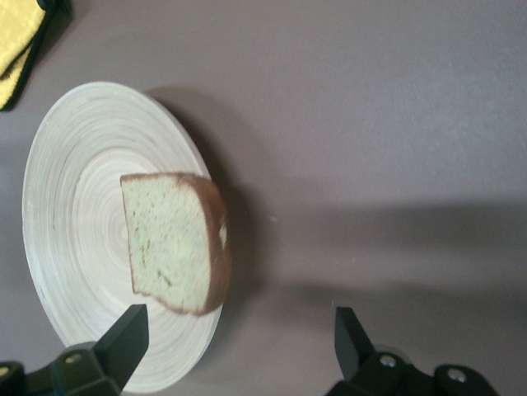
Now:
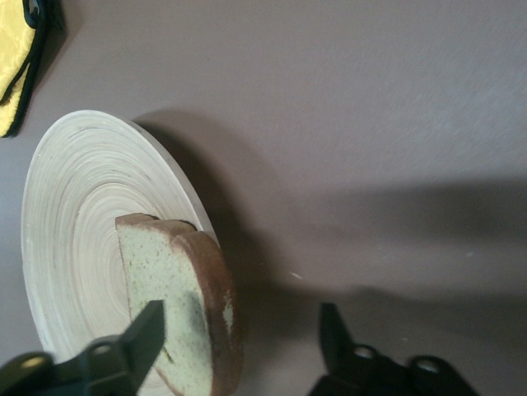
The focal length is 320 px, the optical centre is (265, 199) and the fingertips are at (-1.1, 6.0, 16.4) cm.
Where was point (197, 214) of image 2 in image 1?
[198, 164]
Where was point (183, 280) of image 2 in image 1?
[187, 211]
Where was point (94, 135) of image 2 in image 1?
[103, 105]
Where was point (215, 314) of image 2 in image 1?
[213, 232]
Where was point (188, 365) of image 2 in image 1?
[188, 280]
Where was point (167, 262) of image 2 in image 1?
[173, 200]
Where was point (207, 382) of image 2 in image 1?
[205, 287]
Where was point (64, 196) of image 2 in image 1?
[67, 162]
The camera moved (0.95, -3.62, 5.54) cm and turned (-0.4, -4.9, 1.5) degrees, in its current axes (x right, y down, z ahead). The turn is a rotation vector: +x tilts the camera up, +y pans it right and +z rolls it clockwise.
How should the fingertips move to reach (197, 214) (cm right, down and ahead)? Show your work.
Same point in image 1: (198, 164)
Lens distortion: small
With the camera's turn undone = (198, 164) rotated by (0.4, 4.9, -1.5) degrees = (225, 164)
Shift in y = 164 - 214 = -50 px
Pixels from centre = 164 - 199 = -35 px
Depth = (focal length · move down - pixels from centre · move ahead) / shift = (320 · (-3.62) - (-35) · 5.54) / (-50) = (-1158.4 - (-193.9)) / (-50) = -964.5 / (-50) = 19.3 cm
Right of the camera = (x - centre x) · depth / focal length = (197 - 265) · 19.3 / 320 = -4.1 cm
Down from the camera = (y - centre y) · depth / focal length = (214 - 199) · 19.3 / 320 = 0.9 cm
Offset = (right, down, depth) - fingertips = (-4.1, 0.9, 19.3) - (-1.1, 6.0, 16.4) = (-3.0, -5.1, 2.9) cm
Between the fingers? no
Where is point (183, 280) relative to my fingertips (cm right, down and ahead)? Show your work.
Same point in image 1: (187, 211)
Lens distortion: small
With the camera's turn undone = (187, 211) rotated by (0.4, 4.9, -1.5) degrees = (216, 210)
Shift in y = 210 - 280 = -70 px
Pixels from centre = 210 - 199 = 11 px
Depth = (focal length · move down - pixels from centre · move ahead) / shift = (320 · (-3.62) - 11 · 5.54) / (-70) = (-1158.4 - 60.94) / (-70) = -1219.34 / (-70) = 17.4 cm
Right of the camera = (x - centre x) · depth / focal length = (183 - 265) · 17.4 / 320 = -4.5 cm
Down from the camera = (y - centre y) · depth / focal length = (280 - 199) · 17.4 / 320 = 4.4 cm
Offset = (right, down, depth) - fingertips = (-4.5, 4.4, 17.4) - (-1.1, 6.0, 16.4) = (-3.4, -1.6, 1.0) cm
Between the fingers? maybe
